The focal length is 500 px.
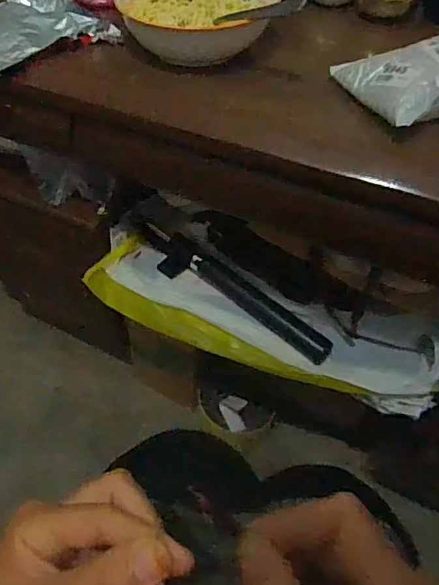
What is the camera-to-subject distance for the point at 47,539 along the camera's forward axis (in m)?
0.236

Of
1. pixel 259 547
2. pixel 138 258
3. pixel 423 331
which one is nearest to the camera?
pixel 259 547

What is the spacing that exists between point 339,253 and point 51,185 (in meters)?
0.409

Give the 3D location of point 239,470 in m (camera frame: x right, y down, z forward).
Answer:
(0.030, 0.320, 0.958)

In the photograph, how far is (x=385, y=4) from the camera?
24.14 inches

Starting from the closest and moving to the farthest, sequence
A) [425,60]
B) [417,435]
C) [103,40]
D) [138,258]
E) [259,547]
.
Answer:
[259,547] < [425,60] < [103,40] < [138,258] < [417,435]

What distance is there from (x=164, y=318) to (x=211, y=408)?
0.275 m

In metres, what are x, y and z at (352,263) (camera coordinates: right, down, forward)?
(0.168, -0.040, 0.668)

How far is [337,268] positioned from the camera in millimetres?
680

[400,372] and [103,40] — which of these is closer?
[103,40]

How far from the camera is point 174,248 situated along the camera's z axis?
0.752 m

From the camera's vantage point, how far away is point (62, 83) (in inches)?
22.58

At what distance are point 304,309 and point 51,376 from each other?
60.6 cm

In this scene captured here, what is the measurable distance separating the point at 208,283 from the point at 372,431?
1.305 ft

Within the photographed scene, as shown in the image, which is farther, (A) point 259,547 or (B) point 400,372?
(B) point 400,372

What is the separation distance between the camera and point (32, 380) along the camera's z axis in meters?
1.059

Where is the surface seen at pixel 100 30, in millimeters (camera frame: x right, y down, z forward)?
(-139, -308, 553)

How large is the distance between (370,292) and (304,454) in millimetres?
385

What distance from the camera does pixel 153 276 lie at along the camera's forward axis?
737 mm

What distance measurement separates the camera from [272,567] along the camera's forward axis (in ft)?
0.681

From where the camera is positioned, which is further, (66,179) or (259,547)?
(66,179)

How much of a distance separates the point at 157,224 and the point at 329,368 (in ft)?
1.021

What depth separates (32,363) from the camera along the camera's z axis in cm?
106.7
